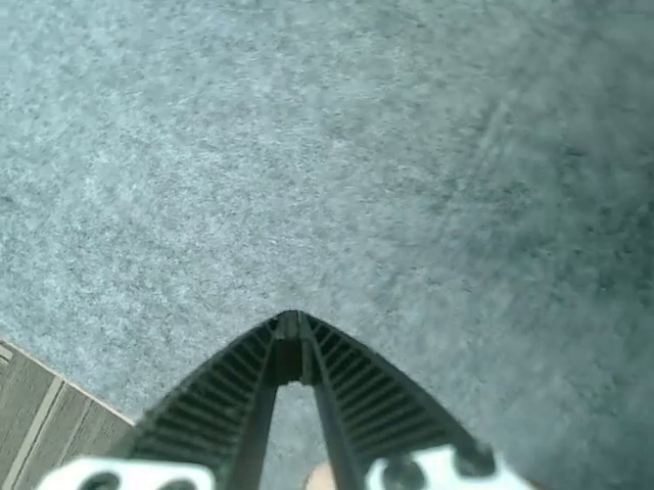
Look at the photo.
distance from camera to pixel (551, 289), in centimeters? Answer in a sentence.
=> In camera coordinates, pixel (551, 289) has a depth of 22.3 cm.
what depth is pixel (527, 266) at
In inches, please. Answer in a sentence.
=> The depth of pixel (527, 266) is 8.8 in.
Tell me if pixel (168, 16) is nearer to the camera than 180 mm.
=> no
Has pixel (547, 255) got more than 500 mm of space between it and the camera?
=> no
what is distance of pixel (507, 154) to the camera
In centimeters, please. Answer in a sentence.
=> The distance between the lens and pixel (507, 154) is 22.2 cm.
